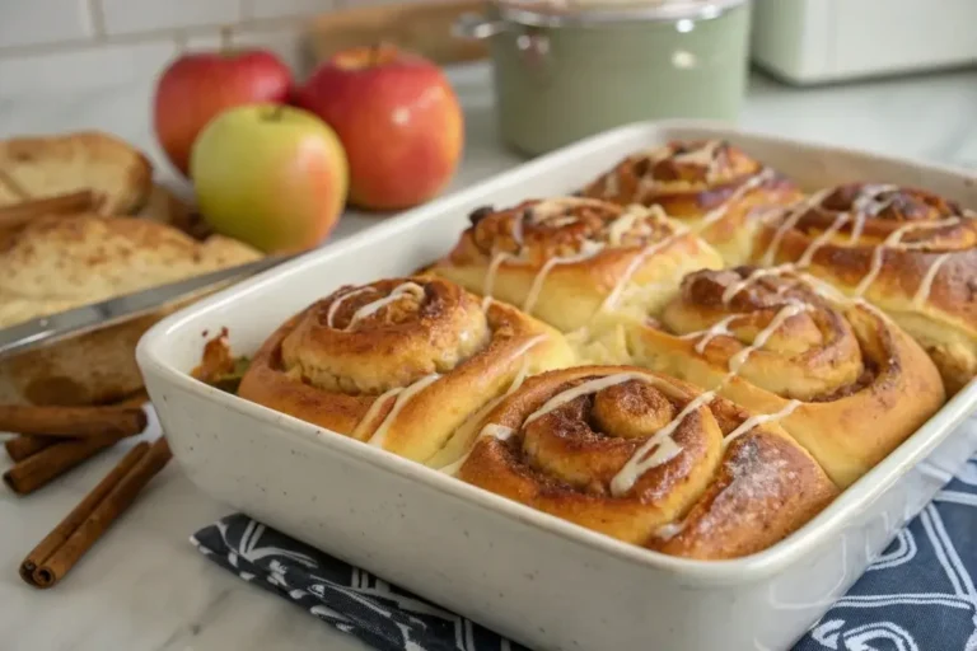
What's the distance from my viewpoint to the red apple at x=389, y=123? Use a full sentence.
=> The distance between the lens and the red apple at x=389, y=123 is 77.3 centimetres.
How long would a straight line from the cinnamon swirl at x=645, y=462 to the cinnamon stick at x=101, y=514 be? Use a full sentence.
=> Going straight from the cinnamon swirl at x=645, y=462 to the cinnamon stick at x=101, y=514 covers 18.3 centimetres.
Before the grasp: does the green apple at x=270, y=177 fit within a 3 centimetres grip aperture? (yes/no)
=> no
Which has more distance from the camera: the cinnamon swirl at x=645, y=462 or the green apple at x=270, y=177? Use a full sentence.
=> Of the green apple at x=270, y=177 and the cinnamon swirl at x=645, y=462, the more remote from the camera is the green apple.
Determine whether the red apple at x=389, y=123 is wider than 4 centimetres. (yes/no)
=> yes
